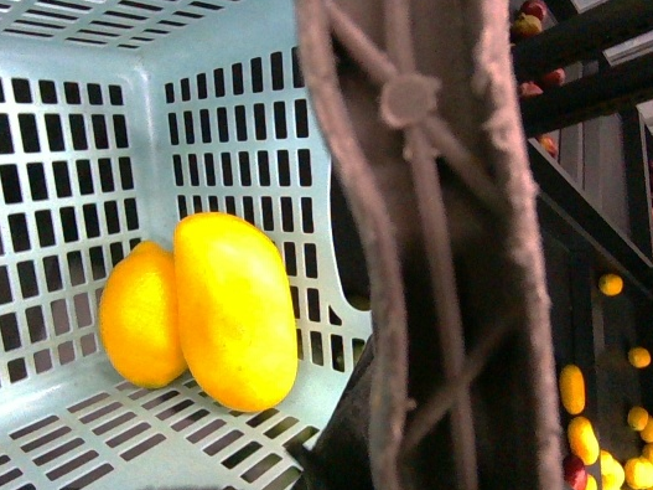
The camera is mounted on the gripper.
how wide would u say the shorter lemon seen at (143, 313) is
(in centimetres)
Around 4.6 centimetres across.
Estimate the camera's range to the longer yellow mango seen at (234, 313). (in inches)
I'd estimate 10.3 inches.
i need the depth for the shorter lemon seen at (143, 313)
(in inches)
It's about 10.7 inches away.
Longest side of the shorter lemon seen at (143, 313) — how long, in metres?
Looks like 0.079 metres.
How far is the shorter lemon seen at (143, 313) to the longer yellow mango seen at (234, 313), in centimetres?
Around 5.4 centimetres.
